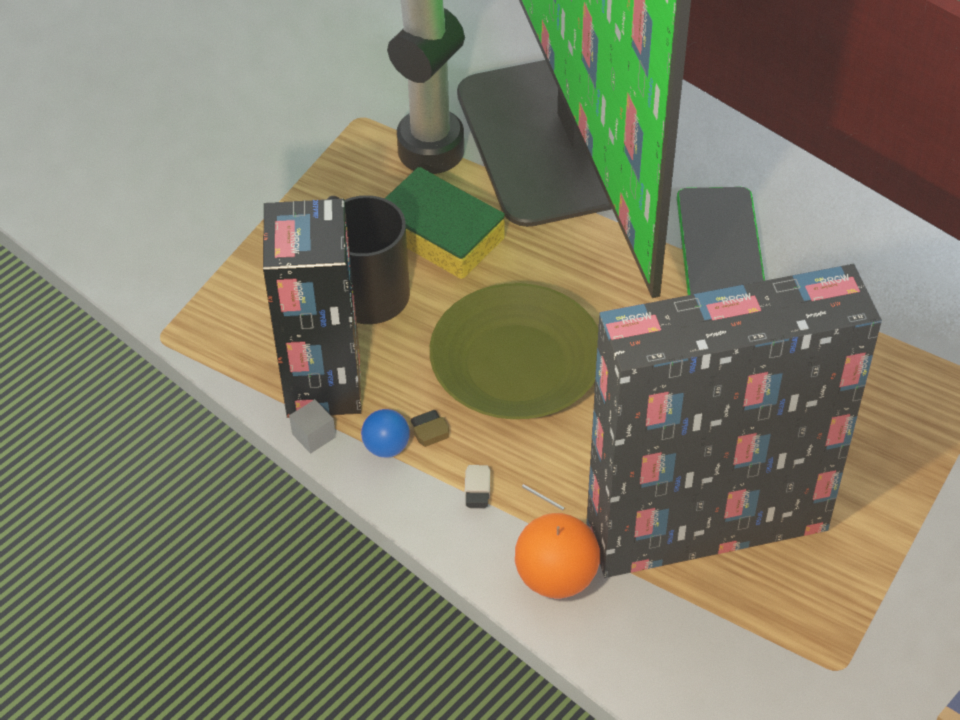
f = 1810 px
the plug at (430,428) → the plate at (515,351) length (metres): 0.12
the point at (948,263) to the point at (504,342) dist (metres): 0.44
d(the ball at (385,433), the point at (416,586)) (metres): 0.69
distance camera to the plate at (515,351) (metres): 1.67
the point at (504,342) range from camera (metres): 1.68
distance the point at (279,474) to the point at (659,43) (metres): 1.07
